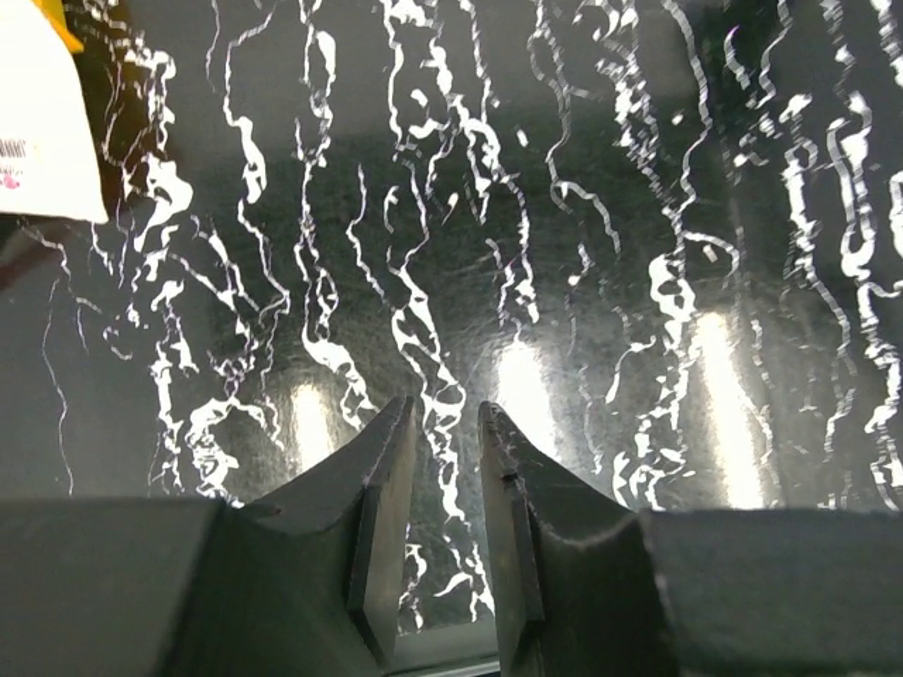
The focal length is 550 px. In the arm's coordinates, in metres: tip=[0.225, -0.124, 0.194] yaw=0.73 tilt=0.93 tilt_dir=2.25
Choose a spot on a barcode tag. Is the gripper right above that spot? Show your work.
Barcode tag: pixel (48, 161)
Going straight down, the gripper lands at: (430, 393)
Offset right in the image ≈ -0.207 m
Offset up in the image ≈ 0.124 m
Image right, in the arm's axes = (cos(yaw), sin(yaw)) = (cos(0.73), sin(0.73)) = (0.745, 0.667)
Image up, in the arm's axes = (-sin(yaw), cos(yaw)) = (-0.667, 0.745)
Move = offset right × image right + offset up × image up = -0.207 × (0.745, 0.667) + 0.124 × (-0.667, 0.745) = (-0.237, -0.046) m
New position = tip + move = (0.225, -0.124) + (-0.237, -0.046) = (-0.012, -0.170) m
Length of the move = √((-0.237)² + (-0.046)²) = 0.241 m
Lined up (within 0.02 m)? 0.241 ≥ 0.02, so no
